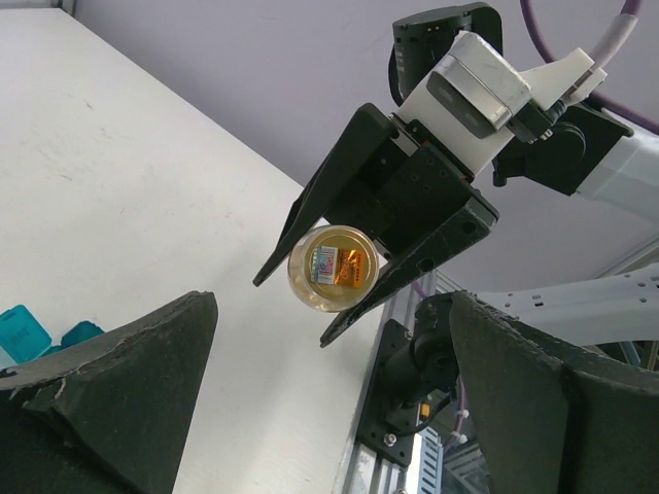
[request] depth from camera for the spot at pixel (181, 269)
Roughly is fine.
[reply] 45 cm
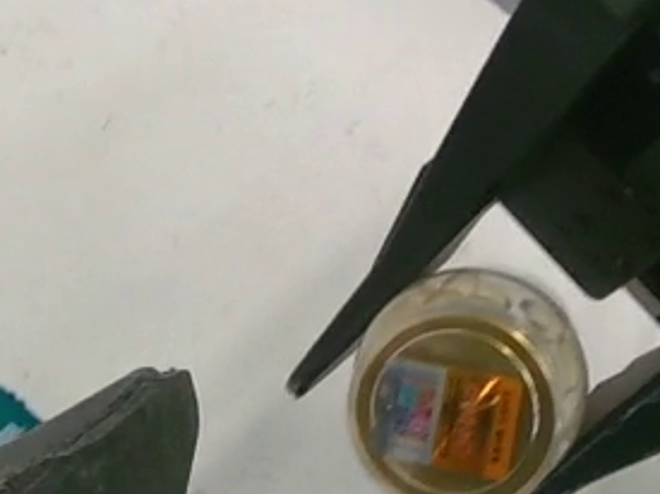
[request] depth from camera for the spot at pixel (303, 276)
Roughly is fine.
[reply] 47 cm
